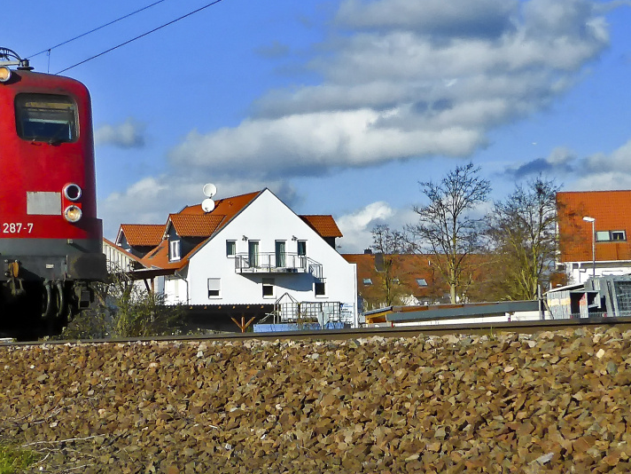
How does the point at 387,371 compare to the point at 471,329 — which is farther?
the point at 471,329

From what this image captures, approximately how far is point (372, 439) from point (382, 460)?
1.44ft

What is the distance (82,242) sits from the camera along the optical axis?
1656 centimetres

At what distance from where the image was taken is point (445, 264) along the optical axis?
214 ft

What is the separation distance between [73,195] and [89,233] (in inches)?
21.7

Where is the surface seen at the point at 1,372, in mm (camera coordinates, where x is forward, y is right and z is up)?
(13179, -3341, -1442)

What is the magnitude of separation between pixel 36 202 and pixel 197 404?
25.0 ft

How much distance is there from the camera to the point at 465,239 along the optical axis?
214 feet

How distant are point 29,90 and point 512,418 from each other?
36.1ft

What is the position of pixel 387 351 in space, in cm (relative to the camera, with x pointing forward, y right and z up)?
(988, 56, -89)

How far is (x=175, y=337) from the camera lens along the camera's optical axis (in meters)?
14.5

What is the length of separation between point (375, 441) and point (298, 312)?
5759 cm

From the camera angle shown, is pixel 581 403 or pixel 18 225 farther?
pixel 18 225

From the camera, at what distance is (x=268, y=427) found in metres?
8.21

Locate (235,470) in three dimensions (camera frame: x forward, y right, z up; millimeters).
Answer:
(7302, -467, -1349)

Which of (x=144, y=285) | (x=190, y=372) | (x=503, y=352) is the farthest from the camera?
(x=144, y=285)

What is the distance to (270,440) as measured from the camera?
26.0ft

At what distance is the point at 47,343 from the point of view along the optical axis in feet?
49.7

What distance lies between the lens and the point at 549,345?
874cm

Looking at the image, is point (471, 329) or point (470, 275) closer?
point (471, 329)

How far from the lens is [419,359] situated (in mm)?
9263

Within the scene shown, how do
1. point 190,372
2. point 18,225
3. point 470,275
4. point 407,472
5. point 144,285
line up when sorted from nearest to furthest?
point 407,472 < point 190,372 < point 18,225 < point 144,285 < point 470,275

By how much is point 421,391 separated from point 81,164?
9.59m
